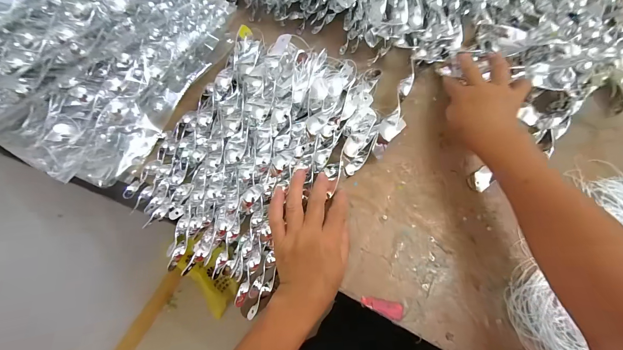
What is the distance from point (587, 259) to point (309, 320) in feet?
0.85

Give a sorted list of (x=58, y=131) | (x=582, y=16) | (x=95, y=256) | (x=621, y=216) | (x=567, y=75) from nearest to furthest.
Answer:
(x=58, y=131) → (x=621, y=216) → (x=567, y=75) → (x=582, y=16) → (x=95, y=256)

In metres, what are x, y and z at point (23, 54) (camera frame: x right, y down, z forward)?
(-0.247, -0.103, 0.233)

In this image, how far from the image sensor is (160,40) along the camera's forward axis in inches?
13.56

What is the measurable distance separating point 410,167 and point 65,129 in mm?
419

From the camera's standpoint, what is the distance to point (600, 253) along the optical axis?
0.23 meters

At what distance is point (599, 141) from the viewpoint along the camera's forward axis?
1.337 feet

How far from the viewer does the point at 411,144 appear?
1.307ft

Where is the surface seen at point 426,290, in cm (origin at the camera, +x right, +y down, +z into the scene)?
(13.8, 13.7, 32.4)

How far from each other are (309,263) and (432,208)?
18.5cm

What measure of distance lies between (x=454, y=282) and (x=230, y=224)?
0.27m

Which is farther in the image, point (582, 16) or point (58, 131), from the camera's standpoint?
point (582, 16)

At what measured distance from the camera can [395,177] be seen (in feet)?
1.24

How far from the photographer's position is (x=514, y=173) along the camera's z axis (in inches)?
11.66

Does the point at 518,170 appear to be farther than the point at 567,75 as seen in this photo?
No

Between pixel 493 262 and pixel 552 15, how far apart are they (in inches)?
16.94

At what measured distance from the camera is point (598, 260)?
0.23 meters

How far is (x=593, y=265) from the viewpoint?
0.745ft

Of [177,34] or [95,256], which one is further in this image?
[95,256]

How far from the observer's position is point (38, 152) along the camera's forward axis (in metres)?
0.29

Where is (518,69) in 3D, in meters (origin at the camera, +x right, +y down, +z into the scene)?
(0.306, -0.155, 0.402)

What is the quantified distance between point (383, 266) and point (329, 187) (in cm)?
11.8

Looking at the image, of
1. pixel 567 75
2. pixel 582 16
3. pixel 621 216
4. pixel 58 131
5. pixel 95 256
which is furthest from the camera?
pixel 95 256
